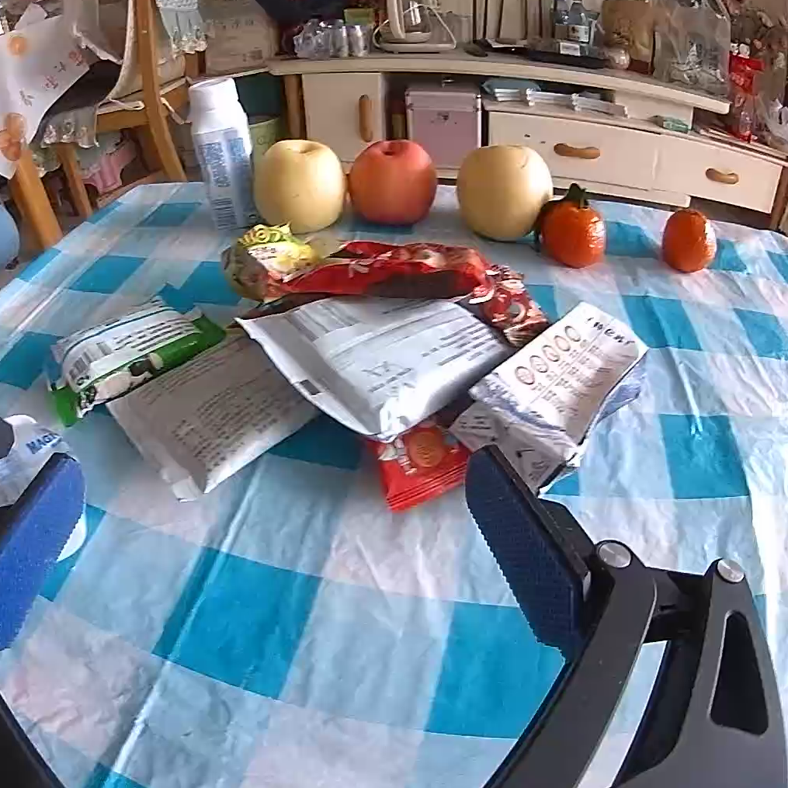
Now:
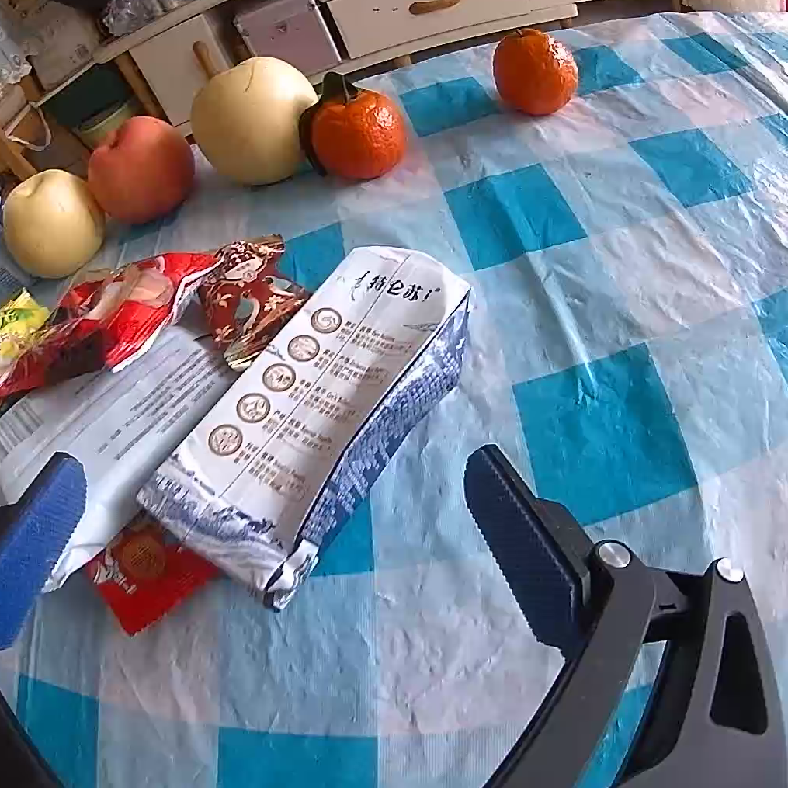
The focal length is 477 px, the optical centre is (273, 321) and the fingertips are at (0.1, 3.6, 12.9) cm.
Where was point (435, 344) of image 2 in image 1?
[636, 368]
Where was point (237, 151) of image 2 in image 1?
[492, 206]
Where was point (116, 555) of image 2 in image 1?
[406, 441]
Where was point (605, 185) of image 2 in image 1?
[716, 327]
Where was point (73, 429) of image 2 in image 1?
[396, 334]
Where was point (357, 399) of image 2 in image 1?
[597, 380]
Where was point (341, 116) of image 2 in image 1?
[577, 216]
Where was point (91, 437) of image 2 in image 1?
[413, 345]
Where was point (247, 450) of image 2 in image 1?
[539, 386]
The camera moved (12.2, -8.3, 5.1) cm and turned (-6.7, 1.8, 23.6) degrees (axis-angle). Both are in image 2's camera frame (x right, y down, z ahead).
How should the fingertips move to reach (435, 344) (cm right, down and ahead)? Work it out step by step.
Match in image 1: (636, 368)
Lens distortion: too large to triangulate
Estimated depth ≈ 14.7 cm
Right of the camera ≈ 5.2 cm
Down from the camera ≈ 0.7 cm
From the fingertips = (right, down, depth) − fingertips = (5.2, 0.7, 14.7) − (0.1, 3.6, 12.9) = (5.1, -2.9, 1.8) cm
Is that point where the fingertips would close? no
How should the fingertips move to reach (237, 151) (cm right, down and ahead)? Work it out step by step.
Match in image 1: (492, 206)
Lens distortion: too large to triangulate
Estimated depth ≈ 26.6 cm
Right of the camera ≈ -2.1 cm
Down from the camera ≈ -10.0 cm
From the fingertips = (right, down, depth) − fingertips = (-2.1, -10.0, 26.6) − (0.1, 3.6, 12.9) = (-2.2, -13.6, 13.7) cm
Is that point where the fingertips would close? no
